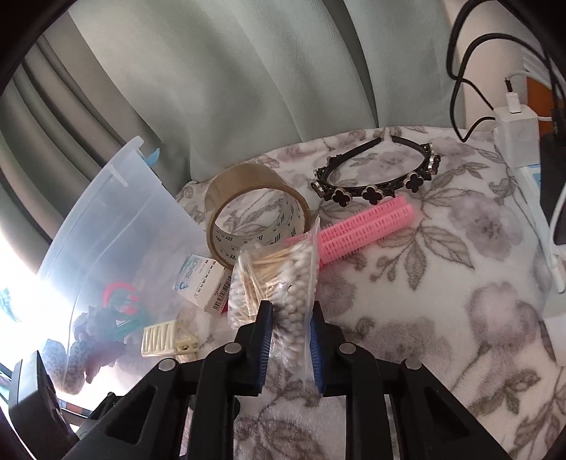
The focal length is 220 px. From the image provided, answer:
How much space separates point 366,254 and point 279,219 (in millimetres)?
103

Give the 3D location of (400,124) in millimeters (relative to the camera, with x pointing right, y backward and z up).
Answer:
(148, -221, 163)

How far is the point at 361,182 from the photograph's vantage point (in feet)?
0.69

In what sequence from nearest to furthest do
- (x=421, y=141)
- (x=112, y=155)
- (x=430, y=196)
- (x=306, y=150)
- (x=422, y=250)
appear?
(x=422, y=250) < (x=430, y=196) < (x=421, y=141) < (x=306, y=150) < (x=112, y=155)

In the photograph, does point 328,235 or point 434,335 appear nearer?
point 434,335

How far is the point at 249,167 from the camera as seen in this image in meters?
0.17

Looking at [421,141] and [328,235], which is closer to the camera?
[328,235]

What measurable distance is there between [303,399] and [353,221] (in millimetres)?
133

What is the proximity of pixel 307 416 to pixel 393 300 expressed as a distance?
9.4 cm

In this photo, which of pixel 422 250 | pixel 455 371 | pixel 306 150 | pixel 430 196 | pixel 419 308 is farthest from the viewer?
pixel 306 150

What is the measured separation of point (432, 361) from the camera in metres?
0.09

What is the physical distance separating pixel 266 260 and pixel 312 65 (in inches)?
8.57

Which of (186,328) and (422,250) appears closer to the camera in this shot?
(422,250)

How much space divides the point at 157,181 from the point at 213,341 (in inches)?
6.65

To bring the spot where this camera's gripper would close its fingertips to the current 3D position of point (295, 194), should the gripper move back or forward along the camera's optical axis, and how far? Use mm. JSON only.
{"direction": "forward", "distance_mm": 29}

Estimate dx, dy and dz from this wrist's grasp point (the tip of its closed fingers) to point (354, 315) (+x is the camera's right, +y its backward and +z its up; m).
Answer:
(0.044, -0.008, -0.008)

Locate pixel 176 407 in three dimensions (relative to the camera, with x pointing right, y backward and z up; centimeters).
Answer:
(-3.6, -5.0, -5.2)

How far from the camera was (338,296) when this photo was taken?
15.1cm

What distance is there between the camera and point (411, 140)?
0.697 feet

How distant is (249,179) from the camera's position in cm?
15.2

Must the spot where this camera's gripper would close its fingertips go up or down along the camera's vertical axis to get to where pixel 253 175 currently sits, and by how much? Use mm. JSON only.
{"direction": "up", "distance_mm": 93}

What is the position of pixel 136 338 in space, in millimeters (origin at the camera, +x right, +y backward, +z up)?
(-214, -237, -126)

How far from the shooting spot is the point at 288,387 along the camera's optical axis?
4.96 inches

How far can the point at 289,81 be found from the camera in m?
0.20

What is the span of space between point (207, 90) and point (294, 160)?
0.17 m

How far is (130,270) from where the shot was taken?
17.3 cm

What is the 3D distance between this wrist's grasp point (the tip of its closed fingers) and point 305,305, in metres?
0.02
